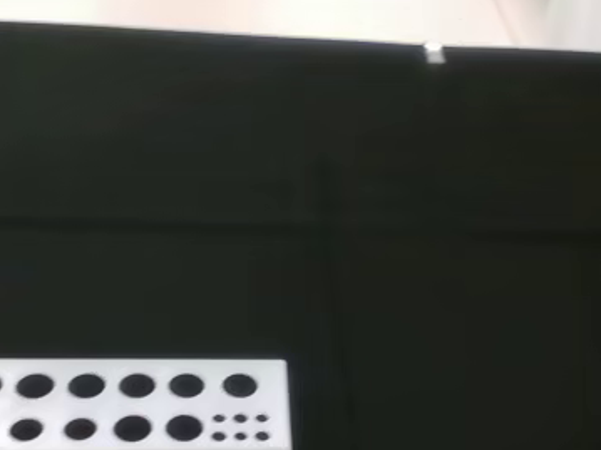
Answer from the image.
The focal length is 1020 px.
Distance, the surface at column 111, row 385 to the surface at column 215, row 425, in inches? No need to be exact.
3
What's the z-distance of the surface at column 493, row 154 from the camera, in inches? No need to be exact.
39
Range to the surface at column 111, row 385, in inches? No need to be exact.
24
Check whether the surface at column 481, row 243 lies at a greater depth than the surface at column 37, row 79. Return a boolean.
False
Given the surface at column 215, row 425 and the surface at column 352, row 179, return the one closer to the camera.
surface at column 215, row 425
does the surface at column 44, row 425 sit further than 52 in away from the lens
Return a boolean.
False
